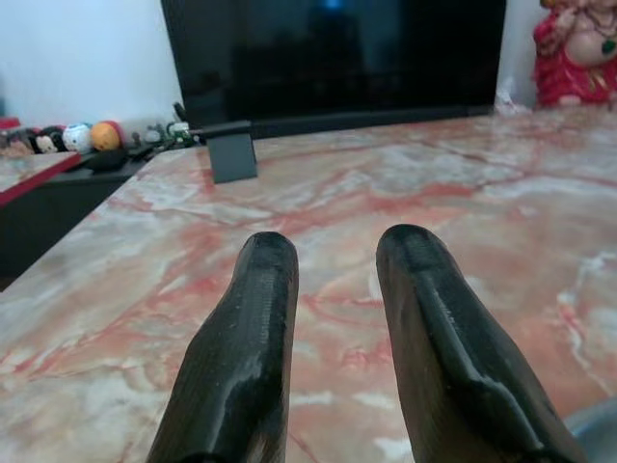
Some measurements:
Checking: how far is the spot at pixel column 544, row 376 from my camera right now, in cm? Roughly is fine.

22cm.

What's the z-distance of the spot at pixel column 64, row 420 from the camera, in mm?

230mm.

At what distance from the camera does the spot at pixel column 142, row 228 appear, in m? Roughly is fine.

0.46m.

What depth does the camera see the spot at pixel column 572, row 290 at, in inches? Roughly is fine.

11in.

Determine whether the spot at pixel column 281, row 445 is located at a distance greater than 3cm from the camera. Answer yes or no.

Yes.

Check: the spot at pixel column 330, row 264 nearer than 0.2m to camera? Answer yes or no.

No.

